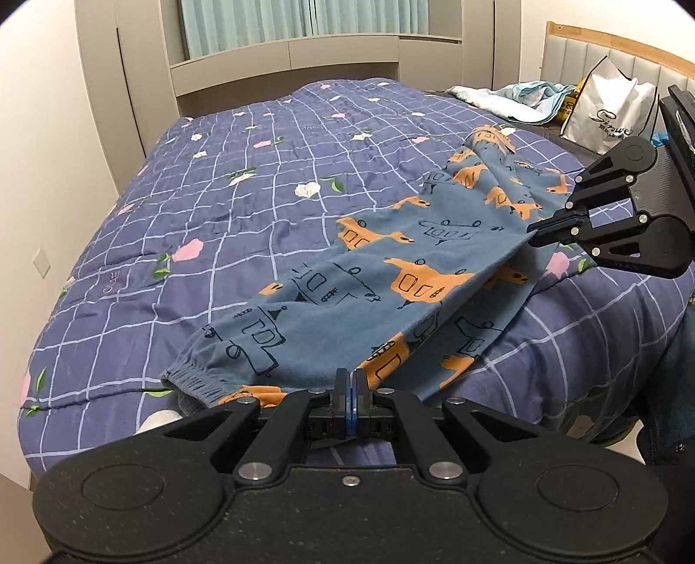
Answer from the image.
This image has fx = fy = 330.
Measured from the camera, the closer of point (299,28) and the gathered ankle cuff located at (196,373) is the gathered ankle cuff located at (196,373).
Measured from the camera, the closer of the pants located at (382,286) and the quilt located at (217,217) is the pants.
Measured from the camera, the closer of point (249,305) and point (161,217) is point (249,305).
Measured from the camera, the closer of point (180,97) and point (569,286) is point (569,286).
Point (177,361) has a depth from the camera of 21.2 cm.
The z-distance from the camera to point (560,399) is 21.1 cm.
In the real scene, the pants located at (382,286) and the quilt located at (217,217) are separated by 28.4 cm, point to point.
